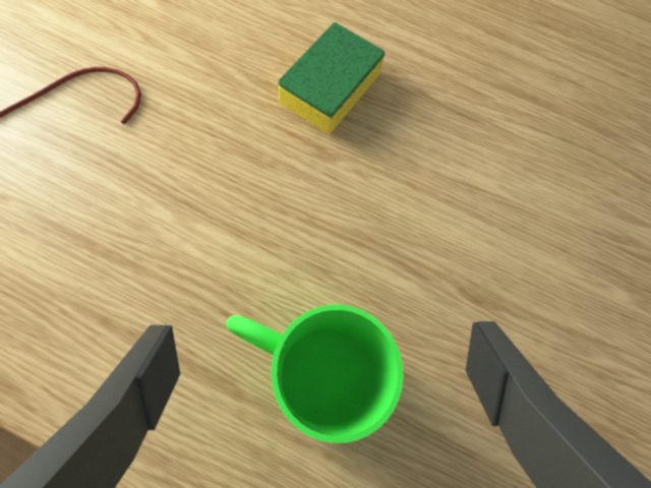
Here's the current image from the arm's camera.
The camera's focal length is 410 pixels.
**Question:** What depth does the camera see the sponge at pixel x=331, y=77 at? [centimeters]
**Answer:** 34.7 centimetres

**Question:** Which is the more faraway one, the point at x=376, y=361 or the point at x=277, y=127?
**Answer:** The point at x=277, y=127

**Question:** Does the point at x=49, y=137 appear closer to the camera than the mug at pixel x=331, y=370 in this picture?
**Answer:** No

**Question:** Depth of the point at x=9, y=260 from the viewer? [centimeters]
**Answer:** 30.5 centimetres

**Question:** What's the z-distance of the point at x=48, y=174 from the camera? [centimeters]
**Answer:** 33.0 centimetres

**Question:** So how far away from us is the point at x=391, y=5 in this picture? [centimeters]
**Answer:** 42.0 centimetres

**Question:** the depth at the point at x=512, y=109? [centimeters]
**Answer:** 38.6 centimetres

